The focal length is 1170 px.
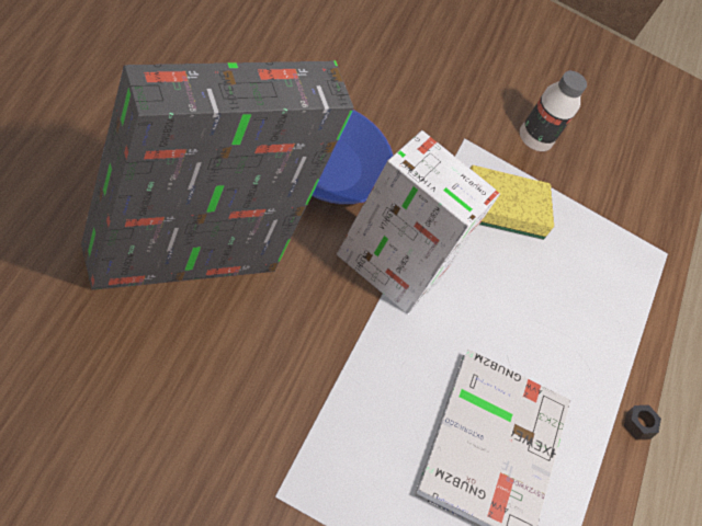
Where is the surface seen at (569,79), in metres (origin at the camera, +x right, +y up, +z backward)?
(0.252, 0.212, -1.350)

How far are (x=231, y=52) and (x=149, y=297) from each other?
0.356 metres

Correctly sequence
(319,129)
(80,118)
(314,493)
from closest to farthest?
(319,129) < (314,493) < (80,118)

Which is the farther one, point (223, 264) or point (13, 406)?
point (223, 264)

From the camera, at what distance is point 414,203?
111.8 cm

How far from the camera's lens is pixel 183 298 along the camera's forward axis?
114.3 cm

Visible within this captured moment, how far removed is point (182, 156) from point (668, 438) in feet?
5.126

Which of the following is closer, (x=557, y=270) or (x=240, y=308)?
(x=240, y=308)

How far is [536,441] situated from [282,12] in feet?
1.974

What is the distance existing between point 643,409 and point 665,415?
1.132 meters

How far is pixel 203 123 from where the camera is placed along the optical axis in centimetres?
94.8

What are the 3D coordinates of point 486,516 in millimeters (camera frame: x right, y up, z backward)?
(127, -238, -1098)

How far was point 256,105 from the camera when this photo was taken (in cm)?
95.9

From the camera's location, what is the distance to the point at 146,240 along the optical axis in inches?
42.13

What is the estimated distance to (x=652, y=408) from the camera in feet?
4.036

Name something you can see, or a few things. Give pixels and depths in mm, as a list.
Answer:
- sponge [518,204]: 1319 mm
- box [416,220]: 1130 mm
- nut [648,420]: 1232 mm

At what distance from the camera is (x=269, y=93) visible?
0.971m

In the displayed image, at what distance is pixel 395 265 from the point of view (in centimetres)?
118.5
